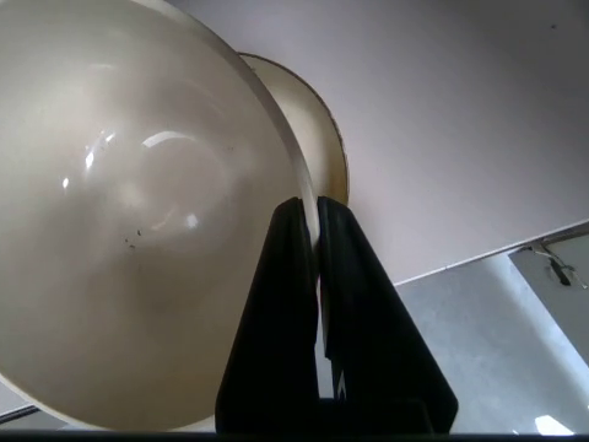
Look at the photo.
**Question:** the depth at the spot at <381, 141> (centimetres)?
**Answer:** 19.8 centimeters

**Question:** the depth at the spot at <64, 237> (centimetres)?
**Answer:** 17.7 centimeters

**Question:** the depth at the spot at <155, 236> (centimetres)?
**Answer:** 18.7 centimeters

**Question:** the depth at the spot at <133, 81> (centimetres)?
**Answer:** 15.9 centimeters

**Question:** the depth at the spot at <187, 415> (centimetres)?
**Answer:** 14.0 centimeters

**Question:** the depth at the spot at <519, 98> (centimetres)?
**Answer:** 18.4 centimeters

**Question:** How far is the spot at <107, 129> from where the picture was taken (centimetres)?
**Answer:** 17.4 centimeters

